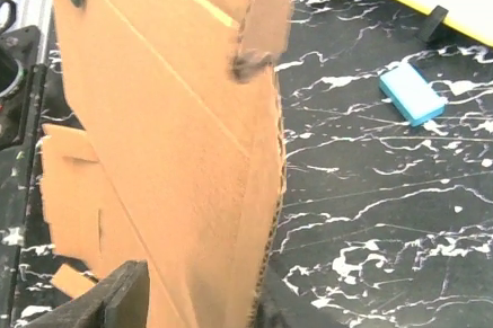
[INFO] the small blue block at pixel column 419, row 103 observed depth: 15.2in
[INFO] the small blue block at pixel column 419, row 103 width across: 1.3in
